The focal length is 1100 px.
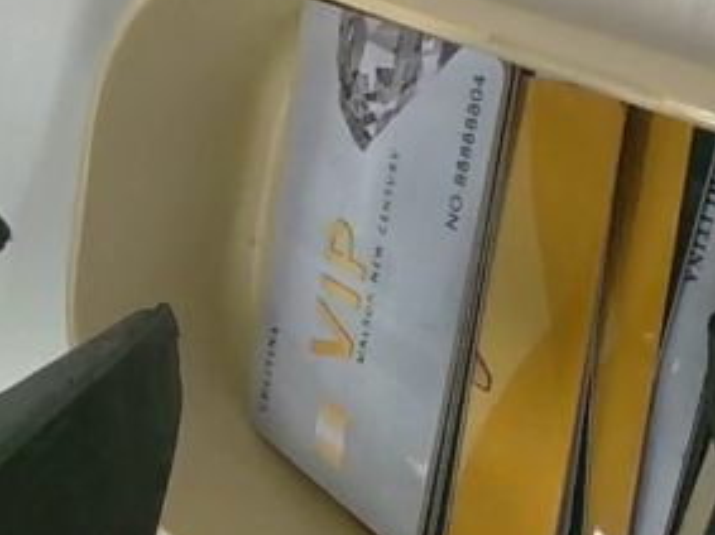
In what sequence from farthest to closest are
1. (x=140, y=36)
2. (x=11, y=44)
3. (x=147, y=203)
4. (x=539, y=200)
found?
(x=11, y=44) > (x=147, y=203) > (x=140, y=36) > (x=539, y=200)

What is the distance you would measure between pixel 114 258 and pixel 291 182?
0.115 feet

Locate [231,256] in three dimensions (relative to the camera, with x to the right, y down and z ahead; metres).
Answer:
(-0.024, -0.002, 0.218)

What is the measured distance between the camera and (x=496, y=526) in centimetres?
17.3

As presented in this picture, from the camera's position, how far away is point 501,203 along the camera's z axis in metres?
0.166

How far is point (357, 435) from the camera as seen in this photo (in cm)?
19.5

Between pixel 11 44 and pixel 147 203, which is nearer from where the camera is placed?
pixel 147 203

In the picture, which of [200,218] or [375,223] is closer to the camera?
[375,223]

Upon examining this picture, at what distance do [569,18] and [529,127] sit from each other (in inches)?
1.01

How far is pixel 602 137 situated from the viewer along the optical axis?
0.152m

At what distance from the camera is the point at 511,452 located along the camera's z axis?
0.169 metres

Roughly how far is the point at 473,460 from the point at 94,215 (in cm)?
8.1

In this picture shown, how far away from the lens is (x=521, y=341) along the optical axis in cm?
16.6

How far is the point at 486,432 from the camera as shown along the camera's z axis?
6.80 inches

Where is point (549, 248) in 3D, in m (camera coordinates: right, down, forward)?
(0.029, -0.003, 0.160)

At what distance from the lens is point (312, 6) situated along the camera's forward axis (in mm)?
192

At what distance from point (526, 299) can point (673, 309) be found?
0.079 feet

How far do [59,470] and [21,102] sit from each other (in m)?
0.201

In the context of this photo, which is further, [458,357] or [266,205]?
[266,205]

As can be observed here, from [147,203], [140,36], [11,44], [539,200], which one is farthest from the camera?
[11,44]

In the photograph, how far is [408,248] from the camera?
0.182m

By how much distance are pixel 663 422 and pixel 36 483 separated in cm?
8.7

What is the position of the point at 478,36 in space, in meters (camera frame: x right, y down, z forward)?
(0.016, -0.030, 0.141)
